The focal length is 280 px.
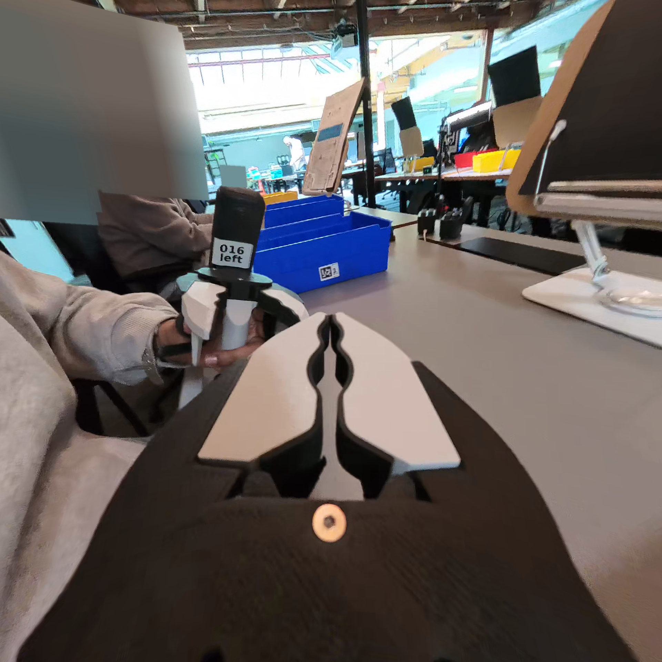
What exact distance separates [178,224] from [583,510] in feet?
3.834

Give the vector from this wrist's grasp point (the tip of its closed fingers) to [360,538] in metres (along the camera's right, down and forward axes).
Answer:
(0.006, 0.043, -0.097)

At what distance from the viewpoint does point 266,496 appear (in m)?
0.057

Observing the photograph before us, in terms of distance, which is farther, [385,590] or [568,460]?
[568,460]

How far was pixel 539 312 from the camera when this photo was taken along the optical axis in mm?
389

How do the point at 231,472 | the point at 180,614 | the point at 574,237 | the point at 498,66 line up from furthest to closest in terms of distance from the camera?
the point at 574,237 > the point at 498,66 > the point at 231,472 > the point at 180,614

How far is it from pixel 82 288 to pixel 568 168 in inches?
25.40

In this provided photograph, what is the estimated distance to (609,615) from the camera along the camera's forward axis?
0.145 metres

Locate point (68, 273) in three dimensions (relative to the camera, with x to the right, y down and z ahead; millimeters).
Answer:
(-3697, -809, 3916)

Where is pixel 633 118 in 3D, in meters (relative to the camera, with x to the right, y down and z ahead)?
(0.311, -0.219, 0.285)

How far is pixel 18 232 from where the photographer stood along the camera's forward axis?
133.17 inches

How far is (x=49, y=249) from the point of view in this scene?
379.2 cm

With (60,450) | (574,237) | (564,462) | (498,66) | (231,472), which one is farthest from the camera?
(574,237)

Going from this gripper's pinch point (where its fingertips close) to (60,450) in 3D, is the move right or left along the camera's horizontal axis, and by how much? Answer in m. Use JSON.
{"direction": "left", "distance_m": 0.240}

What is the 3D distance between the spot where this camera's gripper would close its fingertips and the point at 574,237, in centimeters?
242.4

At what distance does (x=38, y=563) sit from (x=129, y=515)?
219mm

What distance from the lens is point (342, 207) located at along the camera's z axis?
972mm

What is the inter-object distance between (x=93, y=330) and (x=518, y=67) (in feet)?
7.254

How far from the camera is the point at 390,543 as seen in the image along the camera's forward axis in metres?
0.048

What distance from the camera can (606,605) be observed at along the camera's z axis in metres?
0.147

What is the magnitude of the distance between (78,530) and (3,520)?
0.168ft

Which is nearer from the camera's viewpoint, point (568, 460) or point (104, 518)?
point (104, 518)

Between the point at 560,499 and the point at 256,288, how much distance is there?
0.291m

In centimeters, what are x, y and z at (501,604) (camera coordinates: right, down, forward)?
(2.6, 4.1, 4.2)

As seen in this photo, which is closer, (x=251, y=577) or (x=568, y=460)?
(x=251, y=577)

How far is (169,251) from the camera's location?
1018mm

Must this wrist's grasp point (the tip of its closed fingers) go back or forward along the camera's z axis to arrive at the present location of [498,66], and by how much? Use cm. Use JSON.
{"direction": "forward", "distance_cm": 139.1}
